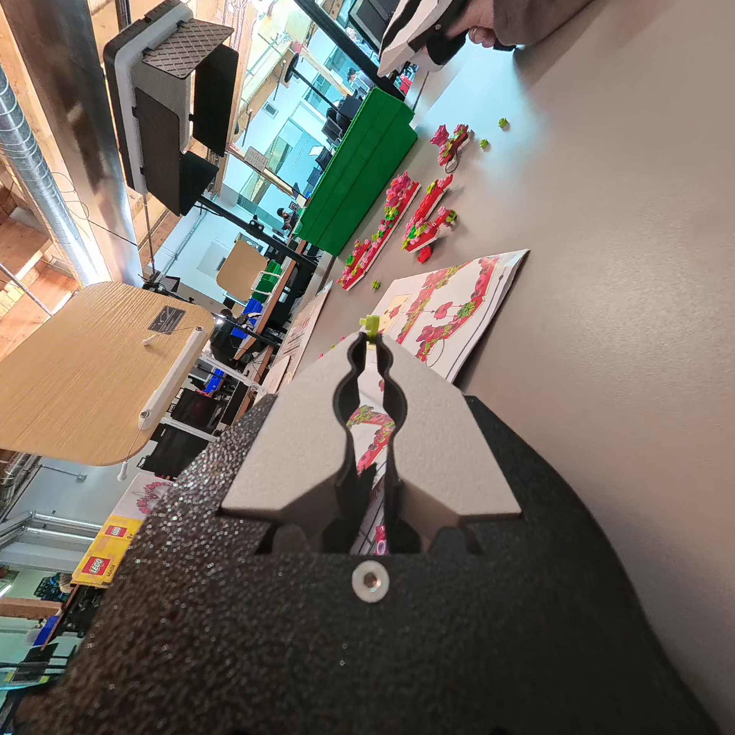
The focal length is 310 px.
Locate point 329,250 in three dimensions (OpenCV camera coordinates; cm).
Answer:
(-8.2, -25.0, 65.7)

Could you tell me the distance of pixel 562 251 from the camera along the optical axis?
0.523ft

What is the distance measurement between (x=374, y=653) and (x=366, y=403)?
0.205 meters

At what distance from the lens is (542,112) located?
237 mm

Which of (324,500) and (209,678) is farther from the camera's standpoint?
(324,500)

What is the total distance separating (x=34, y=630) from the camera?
4295mm

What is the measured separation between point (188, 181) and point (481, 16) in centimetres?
67.6

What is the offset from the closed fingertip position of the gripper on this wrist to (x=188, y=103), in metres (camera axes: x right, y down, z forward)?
(-0.380, -0.544, 0.500)

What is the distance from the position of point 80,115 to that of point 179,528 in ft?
12.580

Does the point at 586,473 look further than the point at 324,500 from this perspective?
Yes

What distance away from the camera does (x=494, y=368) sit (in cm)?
16.2

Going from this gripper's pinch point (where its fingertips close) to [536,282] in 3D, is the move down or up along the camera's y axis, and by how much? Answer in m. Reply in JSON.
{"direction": "up", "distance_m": 0.030}

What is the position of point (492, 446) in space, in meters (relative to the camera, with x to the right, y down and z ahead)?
(0.032, 0.020, 0.079)

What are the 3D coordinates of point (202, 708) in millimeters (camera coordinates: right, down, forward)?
(-20, 42, 38)

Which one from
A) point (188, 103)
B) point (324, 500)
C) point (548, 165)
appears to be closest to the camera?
point (324, 500)

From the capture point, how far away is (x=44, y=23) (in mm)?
1905

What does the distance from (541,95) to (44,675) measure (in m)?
6.284

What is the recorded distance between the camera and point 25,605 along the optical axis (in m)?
4.365

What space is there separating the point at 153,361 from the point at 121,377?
0.171ft

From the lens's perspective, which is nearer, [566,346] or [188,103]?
[566,346]

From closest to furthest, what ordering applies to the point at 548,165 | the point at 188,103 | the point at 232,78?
the point at 548,165 < the point at 232,78 < the point at 188,103

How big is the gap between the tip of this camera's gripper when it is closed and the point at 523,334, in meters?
0.079

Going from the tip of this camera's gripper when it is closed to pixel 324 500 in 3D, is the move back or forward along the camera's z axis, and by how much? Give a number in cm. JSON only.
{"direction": "back", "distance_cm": 8.3}

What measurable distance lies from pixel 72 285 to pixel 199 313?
19.071 feet

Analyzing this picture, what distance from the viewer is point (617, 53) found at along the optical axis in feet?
0.636

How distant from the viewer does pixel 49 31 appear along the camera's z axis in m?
1.937

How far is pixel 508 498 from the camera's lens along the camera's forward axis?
0.066m
